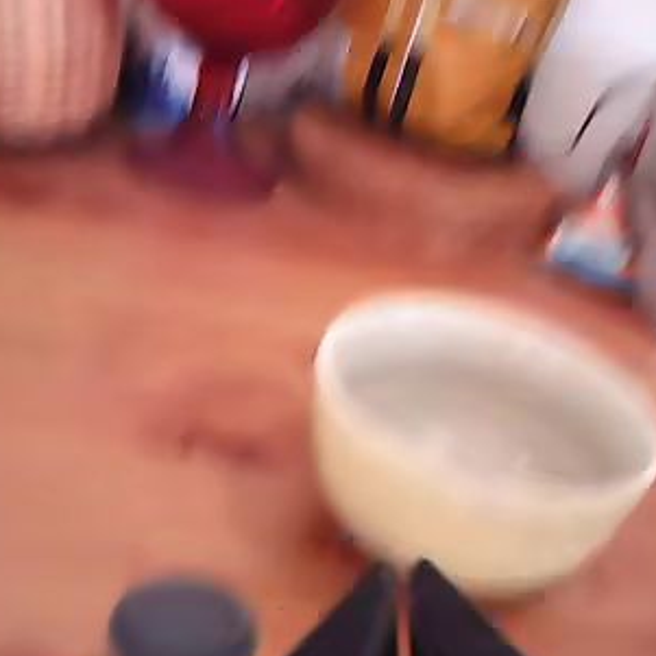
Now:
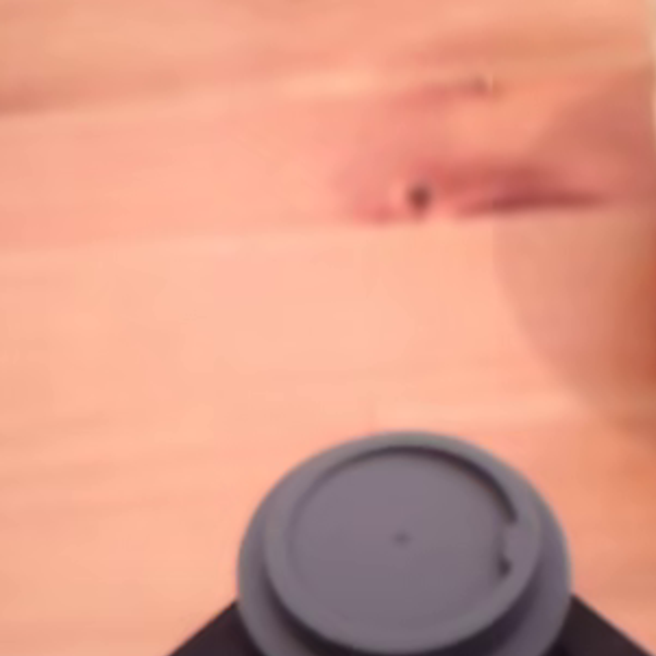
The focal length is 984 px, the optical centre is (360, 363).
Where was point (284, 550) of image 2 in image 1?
moved
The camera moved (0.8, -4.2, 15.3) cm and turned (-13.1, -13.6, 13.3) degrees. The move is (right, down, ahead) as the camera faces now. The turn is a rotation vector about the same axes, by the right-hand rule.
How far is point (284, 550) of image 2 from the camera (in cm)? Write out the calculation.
In image 1: it moved, so can't triangulate
Depth ≈ 9.6 cm
